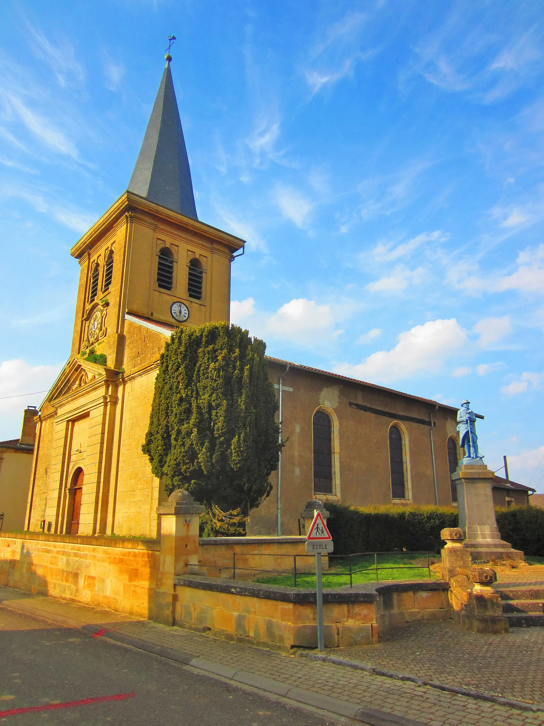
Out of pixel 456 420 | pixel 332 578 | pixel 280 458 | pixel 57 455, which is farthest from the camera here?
pixel 456 420

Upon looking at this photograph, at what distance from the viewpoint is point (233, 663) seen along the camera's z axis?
265 inches

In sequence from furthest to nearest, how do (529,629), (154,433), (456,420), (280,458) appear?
1. (456,420)
2. (280,458)
3. (154,433)
4. (529,629)

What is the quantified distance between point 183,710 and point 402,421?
18696 millimetres

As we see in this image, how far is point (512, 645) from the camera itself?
7.31 metres

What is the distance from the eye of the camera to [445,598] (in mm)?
9125

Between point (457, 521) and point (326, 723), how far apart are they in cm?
1345

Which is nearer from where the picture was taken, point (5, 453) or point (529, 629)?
point (529, 629)

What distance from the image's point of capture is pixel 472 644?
24.1 ft

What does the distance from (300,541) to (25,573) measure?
29.9 feet

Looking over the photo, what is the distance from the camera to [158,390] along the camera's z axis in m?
14.2

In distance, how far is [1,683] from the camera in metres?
6.15

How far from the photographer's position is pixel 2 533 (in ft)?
59.5

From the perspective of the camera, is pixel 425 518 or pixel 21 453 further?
pixel 21 453

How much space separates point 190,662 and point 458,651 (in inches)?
138

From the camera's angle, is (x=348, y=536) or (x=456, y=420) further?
(x=456, y=420)

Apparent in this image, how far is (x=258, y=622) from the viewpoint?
747 centimetres

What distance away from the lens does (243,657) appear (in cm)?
698

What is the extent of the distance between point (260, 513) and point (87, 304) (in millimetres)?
12358

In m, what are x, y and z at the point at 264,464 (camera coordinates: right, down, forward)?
(-0.18, 2.47, 12.98)

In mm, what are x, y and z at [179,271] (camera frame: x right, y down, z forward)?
(-3818, -3779, 22016)

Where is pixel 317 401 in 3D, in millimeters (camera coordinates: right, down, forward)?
(1658, 1404, 19266)

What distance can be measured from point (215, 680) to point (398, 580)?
4.49 m
